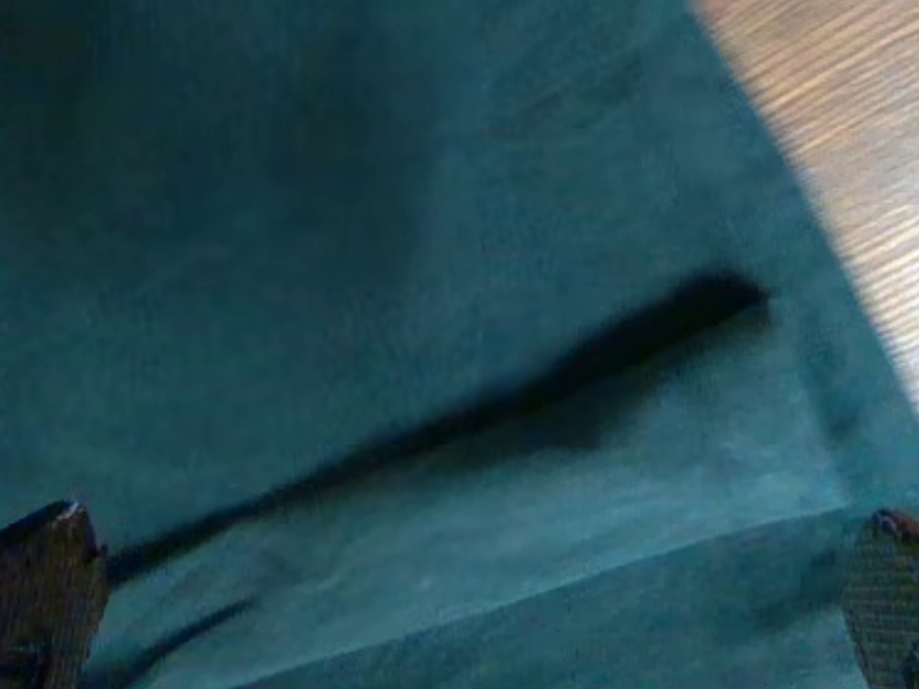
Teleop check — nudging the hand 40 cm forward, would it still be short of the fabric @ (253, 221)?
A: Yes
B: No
B
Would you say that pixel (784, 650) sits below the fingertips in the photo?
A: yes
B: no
A
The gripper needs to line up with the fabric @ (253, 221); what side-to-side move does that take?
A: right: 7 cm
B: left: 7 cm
B
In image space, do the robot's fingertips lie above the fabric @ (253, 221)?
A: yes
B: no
B
